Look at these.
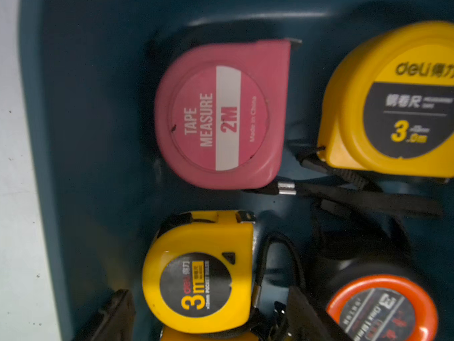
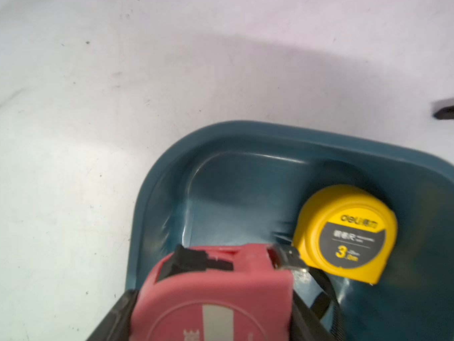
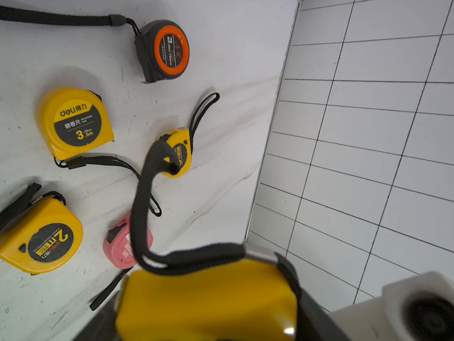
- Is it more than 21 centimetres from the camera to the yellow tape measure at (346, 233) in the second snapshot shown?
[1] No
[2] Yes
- [1] No
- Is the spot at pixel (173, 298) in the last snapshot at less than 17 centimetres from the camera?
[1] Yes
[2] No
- [1] Yes
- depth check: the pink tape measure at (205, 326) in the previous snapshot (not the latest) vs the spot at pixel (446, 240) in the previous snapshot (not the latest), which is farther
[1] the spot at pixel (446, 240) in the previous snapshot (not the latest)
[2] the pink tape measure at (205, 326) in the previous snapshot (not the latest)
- [1] the spot at pixel (446, 240) in the previous snapshot (not the latest)
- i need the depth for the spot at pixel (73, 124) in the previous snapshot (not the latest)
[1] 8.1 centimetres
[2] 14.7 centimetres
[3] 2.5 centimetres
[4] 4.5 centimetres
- [2] 14.7 centimetres
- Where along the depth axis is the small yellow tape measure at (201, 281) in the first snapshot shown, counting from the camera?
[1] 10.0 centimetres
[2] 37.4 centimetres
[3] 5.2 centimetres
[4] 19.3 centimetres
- [1] 10.0 centimetres
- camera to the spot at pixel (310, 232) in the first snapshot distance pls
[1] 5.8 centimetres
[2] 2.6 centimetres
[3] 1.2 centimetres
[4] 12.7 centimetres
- [4] 12.7 centimetres
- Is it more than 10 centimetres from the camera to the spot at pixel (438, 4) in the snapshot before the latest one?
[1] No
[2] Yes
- [2] Yes
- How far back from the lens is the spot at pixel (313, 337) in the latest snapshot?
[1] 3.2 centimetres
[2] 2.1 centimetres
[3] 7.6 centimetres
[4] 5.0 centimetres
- [3] 7.6 centimetres
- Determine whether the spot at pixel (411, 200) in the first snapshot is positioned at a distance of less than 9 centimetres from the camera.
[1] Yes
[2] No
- [2] No
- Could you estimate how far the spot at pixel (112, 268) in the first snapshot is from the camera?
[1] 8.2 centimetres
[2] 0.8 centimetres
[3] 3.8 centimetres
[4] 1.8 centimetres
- [1] 8.2 centimetres
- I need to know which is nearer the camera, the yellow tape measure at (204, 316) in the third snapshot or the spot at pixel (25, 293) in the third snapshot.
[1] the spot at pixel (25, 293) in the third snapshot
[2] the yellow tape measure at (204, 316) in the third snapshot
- [2] the yellow tape measure at (204, 316) in the third snapshot
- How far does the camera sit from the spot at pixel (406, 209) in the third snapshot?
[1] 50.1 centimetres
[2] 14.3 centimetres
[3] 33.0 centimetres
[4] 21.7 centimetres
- [1] 50.1 centimetres
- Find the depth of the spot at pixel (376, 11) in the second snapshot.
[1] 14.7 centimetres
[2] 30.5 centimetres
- [1] 14.7 centimetres
